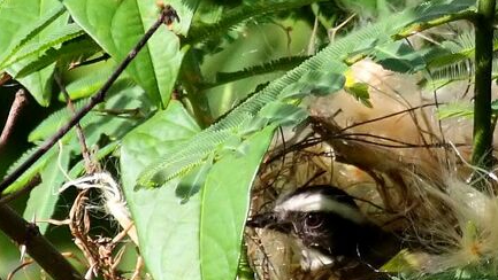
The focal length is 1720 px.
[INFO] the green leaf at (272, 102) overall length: 3.8 inches.
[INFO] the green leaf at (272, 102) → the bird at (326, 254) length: 5.3 inches.
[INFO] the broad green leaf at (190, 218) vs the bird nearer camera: The broad green leaf.
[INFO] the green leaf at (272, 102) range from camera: 20.3 inches.
